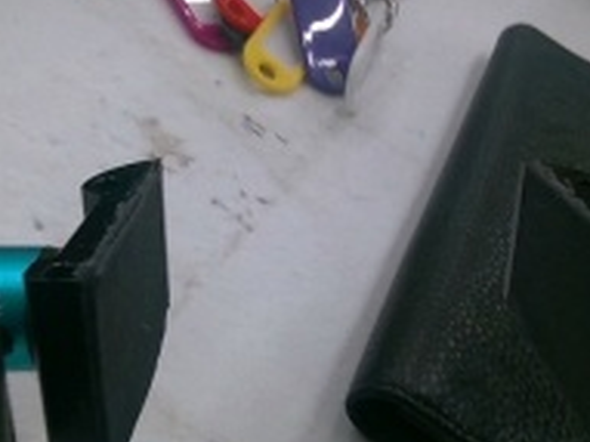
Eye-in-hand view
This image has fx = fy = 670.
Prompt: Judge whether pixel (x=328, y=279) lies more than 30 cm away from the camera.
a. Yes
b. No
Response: b.

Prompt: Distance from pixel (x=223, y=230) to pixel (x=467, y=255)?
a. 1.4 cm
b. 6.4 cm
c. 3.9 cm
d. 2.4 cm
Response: b.

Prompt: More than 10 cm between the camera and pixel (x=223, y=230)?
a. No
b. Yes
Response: b.

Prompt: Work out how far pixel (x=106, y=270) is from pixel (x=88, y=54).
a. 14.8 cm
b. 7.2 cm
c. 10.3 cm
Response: a.

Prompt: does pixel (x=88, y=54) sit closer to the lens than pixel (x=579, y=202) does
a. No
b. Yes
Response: a.

